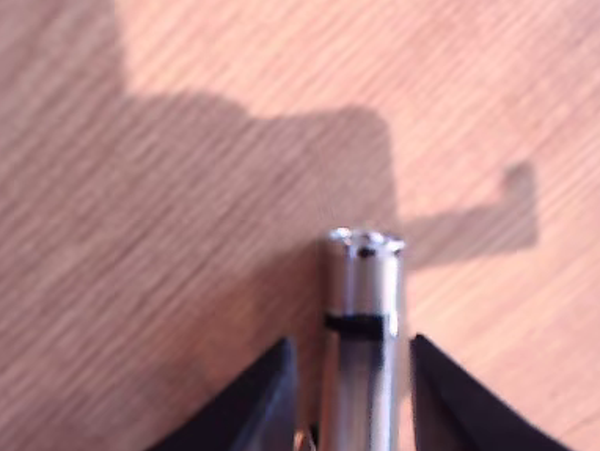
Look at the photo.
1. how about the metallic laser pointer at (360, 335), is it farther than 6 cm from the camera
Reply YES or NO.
YES.
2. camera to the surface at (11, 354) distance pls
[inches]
Around 5.6 in.
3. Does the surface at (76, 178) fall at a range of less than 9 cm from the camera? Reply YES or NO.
NO.
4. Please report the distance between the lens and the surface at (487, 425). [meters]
Around 0.095 m.
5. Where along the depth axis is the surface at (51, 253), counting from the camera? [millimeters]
Around 141 mm.
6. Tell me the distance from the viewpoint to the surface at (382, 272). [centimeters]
Around 13.8 cm.
